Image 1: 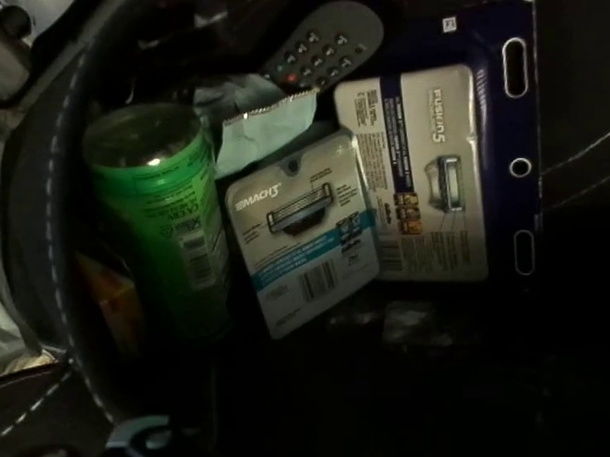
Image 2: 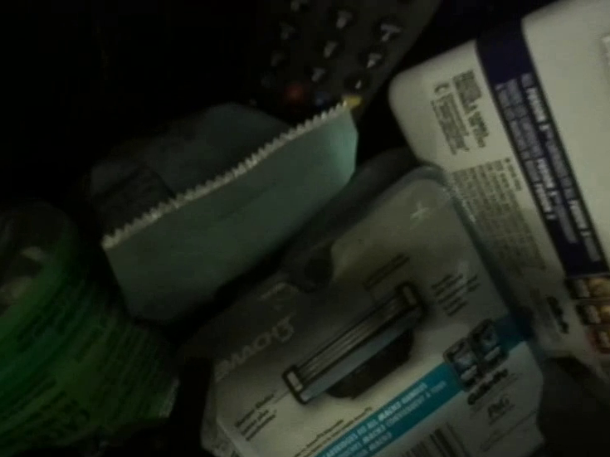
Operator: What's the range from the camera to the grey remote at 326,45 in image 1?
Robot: ~0.355 m.
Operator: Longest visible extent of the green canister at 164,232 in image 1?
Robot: ~0.154 m.
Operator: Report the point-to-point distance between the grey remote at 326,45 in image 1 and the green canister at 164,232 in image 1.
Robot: ~0.145 m.
